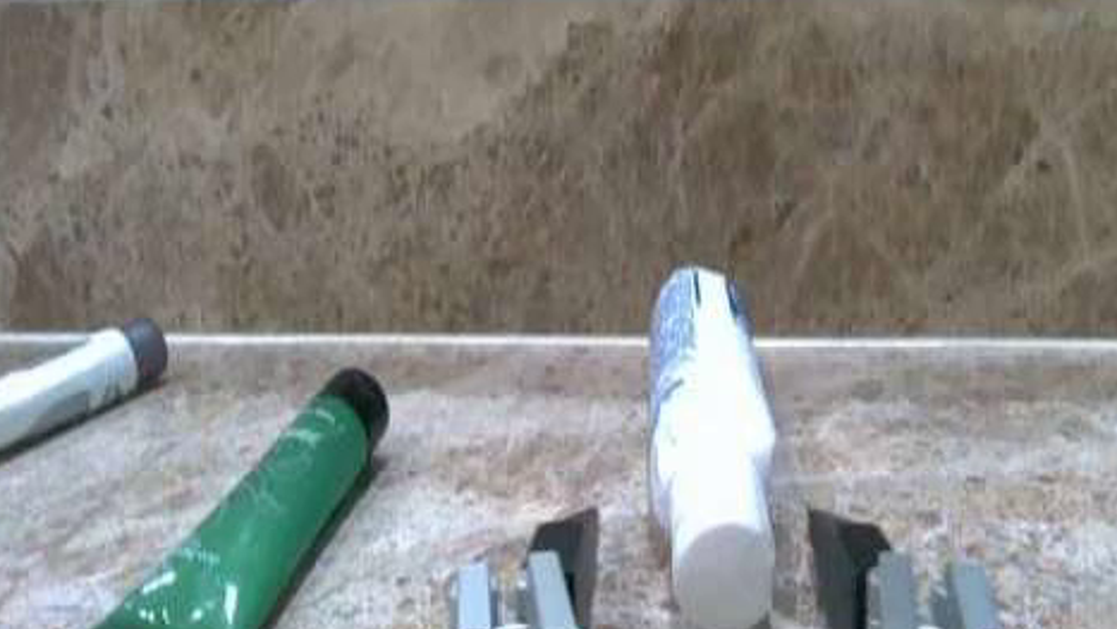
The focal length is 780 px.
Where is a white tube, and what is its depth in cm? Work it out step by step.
Location: (702, 410)
Edges: (649, 448), (773, 450)
Size in pixels = sqrt((773 - 649)**2 + (450 - 448)**2) = 124 px
Actual size ~ 3.5 cm
Distance from the camera = focal length * actual size / size in pixels = 780 * 3.5 / 124 = 22.0 cm
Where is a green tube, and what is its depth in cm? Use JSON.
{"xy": [252, 544], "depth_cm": 21.0}
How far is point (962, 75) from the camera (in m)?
0.322
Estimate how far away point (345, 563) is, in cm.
23.0
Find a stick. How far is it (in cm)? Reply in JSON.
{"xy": [15, 400], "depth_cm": 28.7}
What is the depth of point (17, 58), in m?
0.355
